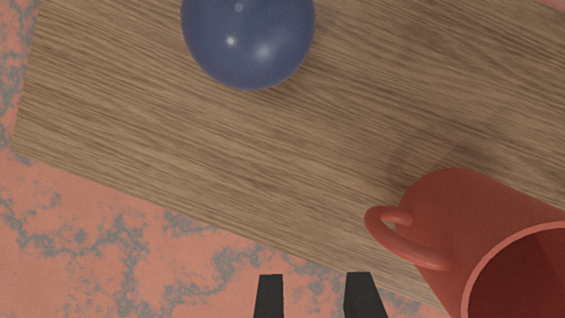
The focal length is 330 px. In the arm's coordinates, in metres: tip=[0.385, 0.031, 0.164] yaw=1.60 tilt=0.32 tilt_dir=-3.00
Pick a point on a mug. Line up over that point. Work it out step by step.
Mug: pixel (473, 237)
Where the gripper would land: (302, 183)
Gap right in the picture ≈ 0.079 m
Gap up in the picture ≈ -0.003 m
Picture right, in the arm's axes = (cos(yaw), sin(yaw)) = (cos(1.60), sin(1.60)) = (-0.029, 1.000)
Picture up, in the arm's axes = (-sin(yaw), cos(yaw)) = (-1.000, -0.029)
Move = gap right × picture right + gap up × picture up = 0.079 × (-0.029, 1.000) + (-0.003) × (-1.000, -0.029) = (0.001, 0.079) m
Goal = tip + move = (0.385, 0.031) + (0.001, 0.079) = (0.386, 0.110) m
Distance to move = √(0.001² + 0.079²) = 0.079 m
Lined up to begin with (within 0.02 m)? 0.079 ≥ 0.02, so no
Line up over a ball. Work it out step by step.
Ball: pixel (248, 39)
Where the gripper would land: (302, 183)
Gap right in the picture ≈ -0.026 m
Gap up in the picture ≈ 0.091 m
Picture right, in the arm's axes = (cos(yaw), sin(yaw)) = (cos(1.60), sin(1.60)) = (-0.029, 1.000)
Picture up, in the arm's axes = (-sin(yaw), cos(yaw)) = (-1.000, -0.029)
Move = gap right × picture right + gap up × picture up = -0.026 × (-0.029, 1.000) + 0.091 × (-1.000, -0.029) = (-0.090, -0.029) m
Goal = tip + move = (0.385, 0.031) + (-0.090, -0.029) = (0.295, 0.002) m
Distance to move = √((-0.090)² + (-0.029)²) = 0.095 m
Lined up to begin with (within 0.02 m)? 0.095 ≥ 0.02, so no
